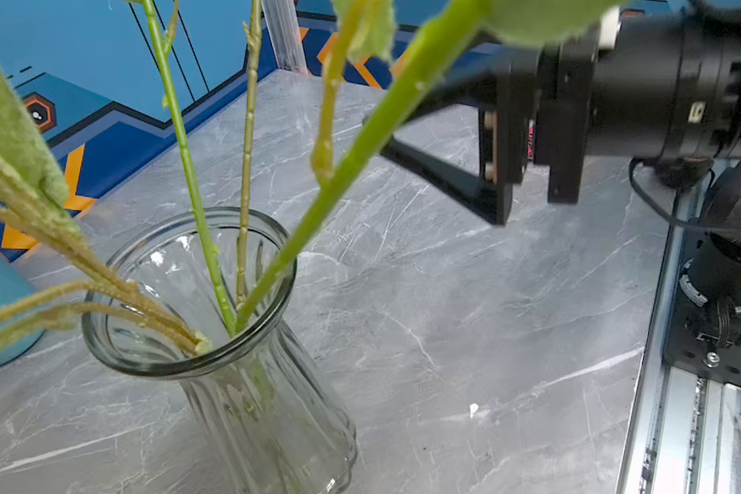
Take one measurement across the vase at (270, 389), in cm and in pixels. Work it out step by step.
Physical size ≈ 22.3 cm
Opposite edges: (128, 244), (350, 470)
Size in the image = sqrt((350 - 128)^2 + (470 - 244)^2) = 317 px
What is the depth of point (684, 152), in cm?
19.6
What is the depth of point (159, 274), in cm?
24.4
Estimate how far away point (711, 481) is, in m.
0.343
